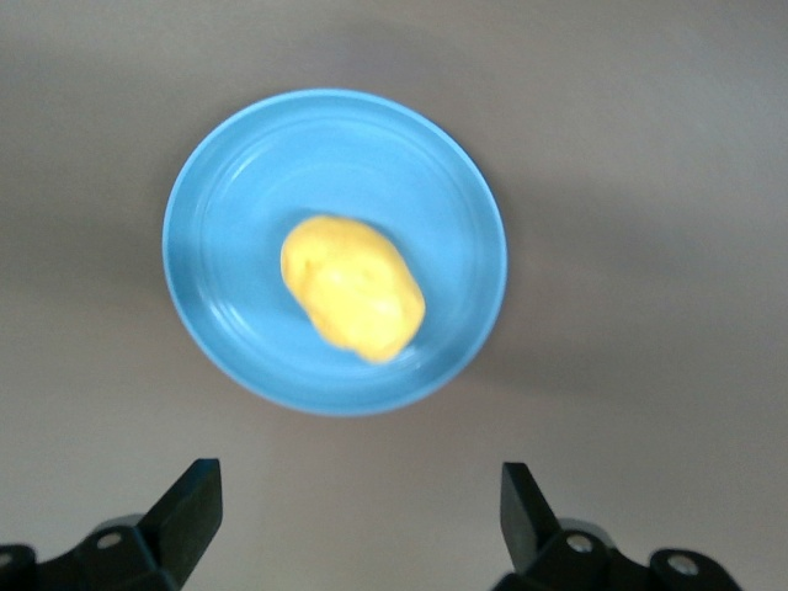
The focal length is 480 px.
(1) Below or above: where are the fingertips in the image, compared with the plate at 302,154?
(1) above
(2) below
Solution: 2
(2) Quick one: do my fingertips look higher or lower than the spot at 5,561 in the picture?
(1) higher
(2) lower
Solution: 1
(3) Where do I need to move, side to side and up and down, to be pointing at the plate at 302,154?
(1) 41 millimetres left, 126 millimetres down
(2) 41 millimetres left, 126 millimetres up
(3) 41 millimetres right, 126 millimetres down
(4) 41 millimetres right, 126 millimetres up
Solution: 2
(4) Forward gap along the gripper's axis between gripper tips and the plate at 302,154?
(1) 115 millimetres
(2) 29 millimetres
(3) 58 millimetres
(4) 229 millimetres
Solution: 1
